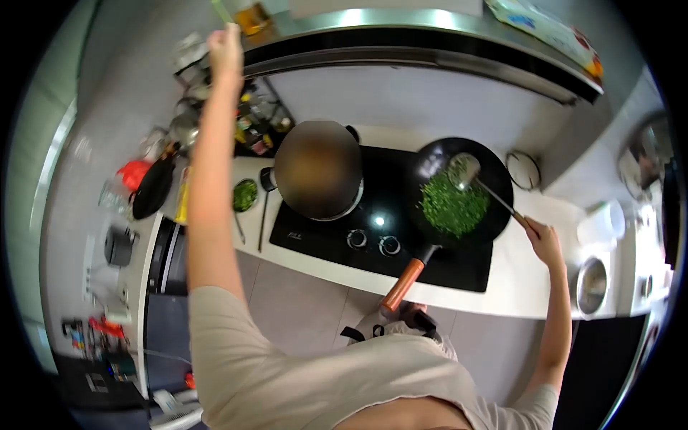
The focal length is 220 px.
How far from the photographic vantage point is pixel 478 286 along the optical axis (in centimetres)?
54.5

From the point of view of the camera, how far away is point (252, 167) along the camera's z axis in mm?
916

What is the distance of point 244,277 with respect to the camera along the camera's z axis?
1.464 meters

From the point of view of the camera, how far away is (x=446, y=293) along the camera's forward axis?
571mm

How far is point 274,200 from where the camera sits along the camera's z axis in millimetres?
798

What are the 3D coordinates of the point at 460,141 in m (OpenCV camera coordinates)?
(0.318, -0.201, 0.525)

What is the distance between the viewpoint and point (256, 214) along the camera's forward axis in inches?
31.85

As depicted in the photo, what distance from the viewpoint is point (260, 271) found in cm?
158.4

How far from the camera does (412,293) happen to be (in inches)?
23.49

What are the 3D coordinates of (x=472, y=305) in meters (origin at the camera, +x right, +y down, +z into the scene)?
(0.379, 0.271, 0.532)

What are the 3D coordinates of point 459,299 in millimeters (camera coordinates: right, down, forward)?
(338, 254, 553)

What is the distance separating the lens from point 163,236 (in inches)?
42.98
